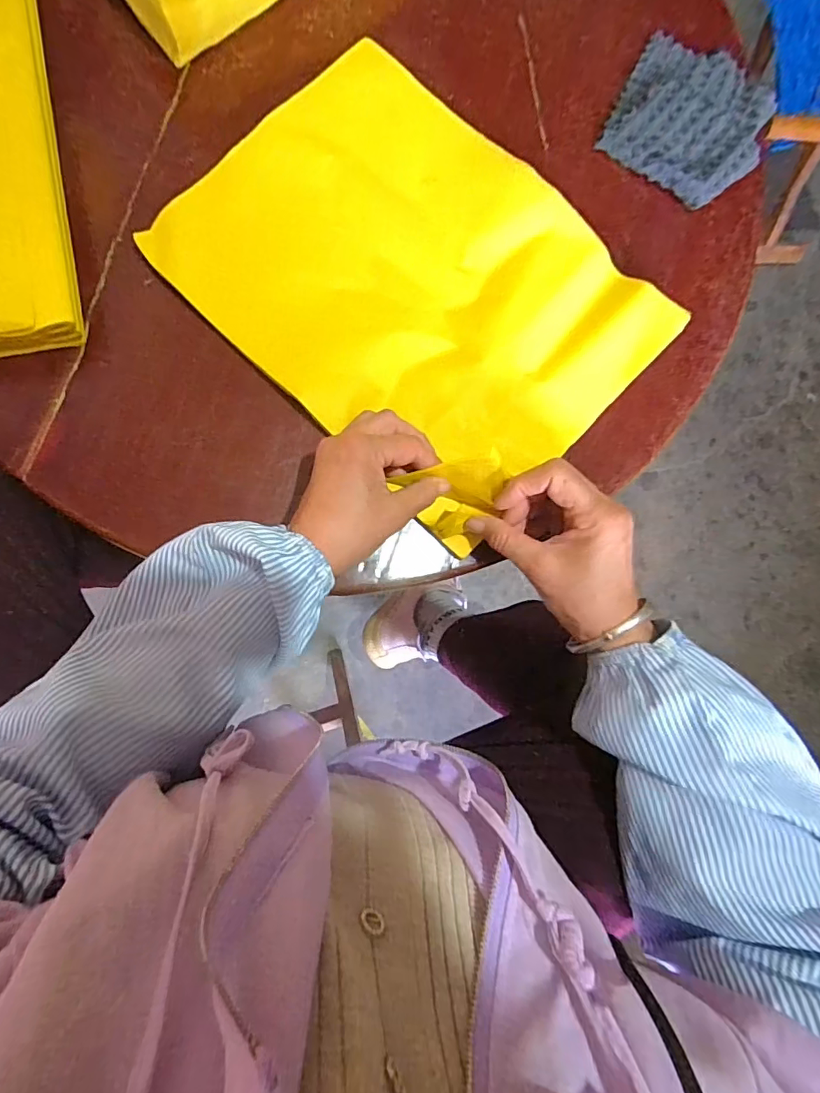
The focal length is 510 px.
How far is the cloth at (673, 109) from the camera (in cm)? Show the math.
Endpoints: (625, 81), (759, 165)
Real span ≈ 13.5 cm
Span in the image = √((759 − 625)² + (165 − 81)²) = 158 px
Depth = focal length × real span / span in the image = 510 × 13.5 / 158 = 43.6 cm
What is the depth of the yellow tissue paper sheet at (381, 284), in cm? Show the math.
Endpoints: (252, 127), (580, 437)
Real span ≈ 35.1 cm
Span in the image = √((580 − 252)² + (437 − 127)²) = 451 px
Depth = focal length × real span / span in the image = 510 × 35.1 / 451 = 39.7 cm
